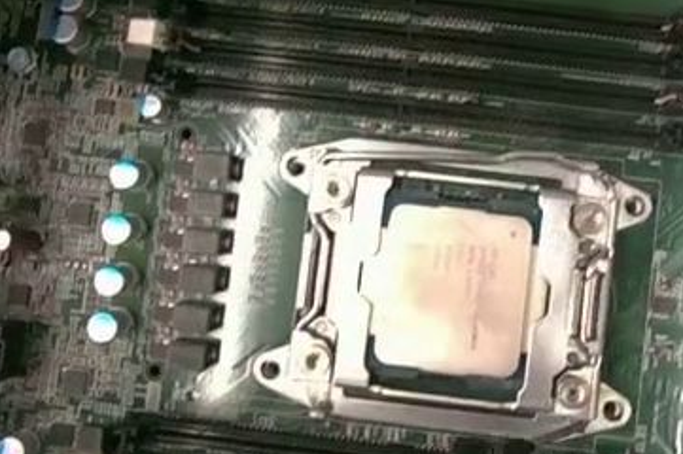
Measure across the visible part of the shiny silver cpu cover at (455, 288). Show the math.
Physical span ≈ 8.1 cm
Endpoints: (302, 274), (605, 303)
Span in pixels = sqrt((605 - 302)^2 + (303 - 274)^2) = 304 px
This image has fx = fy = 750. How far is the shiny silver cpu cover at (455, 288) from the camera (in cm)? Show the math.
Depth = focal length * physical span / span in pixels = 750 * 8.1 / 304 = 20.0 cm
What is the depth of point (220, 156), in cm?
20.3
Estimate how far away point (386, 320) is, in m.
0.199
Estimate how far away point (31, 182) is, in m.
0.209
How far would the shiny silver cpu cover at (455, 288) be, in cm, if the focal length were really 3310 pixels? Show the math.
Depth = focal length * physical span / span in pixels = 3310 * 8.1 / 304 = 88.2 cm
